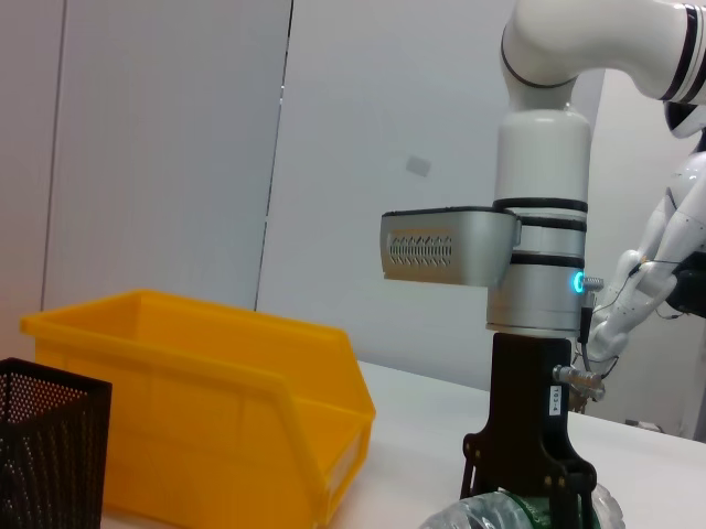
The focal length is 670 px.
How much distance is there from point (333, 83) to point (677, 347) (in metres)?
2.02

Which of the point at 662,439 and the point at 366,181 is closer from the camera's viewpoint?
the point at 662,439

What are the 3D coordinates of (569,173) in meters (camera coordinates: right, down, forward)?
(0.135, -0.057, 0.407)

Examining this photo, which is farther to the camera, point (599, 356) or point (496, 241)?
point (599, 356)

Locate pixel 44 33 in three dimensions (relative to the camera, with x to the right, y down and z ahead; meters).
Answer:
(-0.223, -0.174, 0.503)

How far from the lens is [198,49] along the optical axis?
0.70 meters

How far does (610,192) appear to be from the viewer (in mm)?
2376

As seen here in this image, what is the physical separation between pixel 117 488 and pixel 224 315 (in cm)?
15.6

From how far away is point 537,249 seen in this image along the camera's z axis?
0.40 metres

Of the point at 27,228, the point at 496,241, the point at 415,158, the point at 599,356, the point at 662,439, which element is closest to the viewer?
the point at 496,241

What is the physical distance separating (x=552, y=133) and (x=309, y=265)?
551mm

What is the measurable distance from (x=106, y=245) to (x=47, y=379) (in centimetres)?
24.4

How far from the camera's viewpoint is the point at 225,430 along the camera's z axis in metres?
0.41

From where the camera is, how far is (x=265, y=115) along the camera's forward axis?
0.87 metres

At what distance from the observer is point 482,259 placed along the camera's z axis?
1.263 feet

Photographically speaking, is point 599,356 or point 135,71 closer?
point 135,71

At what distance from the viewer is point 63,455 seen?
34.7 cm

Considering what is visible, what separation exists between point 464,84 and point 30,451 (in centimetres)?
67.6

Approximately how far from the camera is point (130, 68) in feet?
1.98

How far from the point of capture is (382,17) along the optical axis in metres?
0.86

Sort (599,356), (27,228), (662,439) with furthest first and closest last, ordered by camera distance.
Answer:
(599,356)
(662,439)
(27,228)

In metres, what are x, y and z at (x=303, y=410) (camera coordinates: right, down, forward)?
(-0.033, 0.114, 0.532)

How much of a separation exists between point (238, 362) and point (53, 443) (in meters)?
0.22
